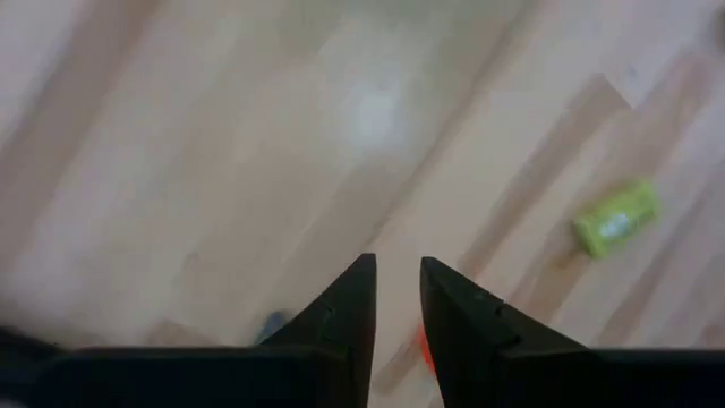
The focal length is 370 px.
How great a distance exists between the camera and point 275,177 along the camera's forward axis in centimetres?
19.4

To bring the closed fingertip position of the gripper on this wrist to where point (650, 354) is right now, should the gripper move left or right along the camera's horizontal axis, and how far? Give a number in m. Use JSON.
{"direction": "right", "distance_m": 0.018}

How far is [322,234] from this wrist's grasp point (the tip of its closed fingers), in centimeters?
10.2

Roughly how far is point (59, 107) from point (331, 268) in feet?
0.50

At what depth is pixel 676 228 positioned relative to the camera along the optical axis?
26.0 centimetres

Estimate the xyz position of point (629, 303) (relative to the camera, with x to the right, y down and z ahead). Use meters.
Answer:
(0.192, 0.070, 0.264)

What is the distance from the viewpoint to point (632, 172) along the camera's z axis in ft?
0.79

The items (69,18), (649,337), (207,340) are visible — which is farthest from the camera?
(649,337)

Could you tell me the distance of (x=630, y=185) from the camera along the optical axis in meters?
0.24

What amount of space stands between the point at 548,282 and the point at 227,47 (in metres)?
0.24

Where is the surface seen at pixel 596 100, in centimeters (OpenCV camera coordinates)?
(14.3, -6.6, 22.5)

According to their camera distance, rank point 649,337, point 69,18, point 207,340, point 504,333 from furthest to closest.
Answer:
point 649,337 → point 207,340 → point 69,18 → point 504,333

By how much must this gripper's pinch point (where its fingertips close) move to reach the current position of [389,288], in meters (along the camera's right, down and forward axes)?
(0.004, 0.030, 0.111)

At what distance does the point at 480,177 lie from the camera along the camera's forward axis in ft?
0.72

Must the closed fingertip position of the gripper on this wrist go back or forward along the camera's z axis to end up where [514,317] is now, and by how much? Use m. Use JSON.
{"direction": "back", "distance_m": 0.041}

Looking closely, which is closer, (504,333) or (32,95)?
(504,333)

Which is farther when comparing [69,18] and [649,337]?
[649,337]

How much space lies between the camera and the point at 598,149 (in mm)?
232

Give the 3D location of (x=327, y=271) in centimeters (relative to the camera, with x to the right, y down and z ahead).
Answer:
(-2.2, 3.7, 21.0)

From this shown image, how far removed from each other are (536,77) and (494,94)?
28mm

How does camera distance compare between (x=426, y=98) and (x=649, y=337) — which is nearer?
(x=426, y=98)

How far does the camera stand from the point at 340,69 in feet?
0.62

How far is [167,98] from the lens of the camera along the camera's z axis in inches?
6.91

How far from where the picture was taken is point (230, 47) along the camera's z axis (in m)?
0.18

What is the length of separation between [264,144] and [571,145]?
18.5 centimetres

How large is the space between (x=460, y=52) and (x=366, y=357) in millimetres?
178

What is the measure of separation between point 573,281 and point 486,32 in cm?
17.2
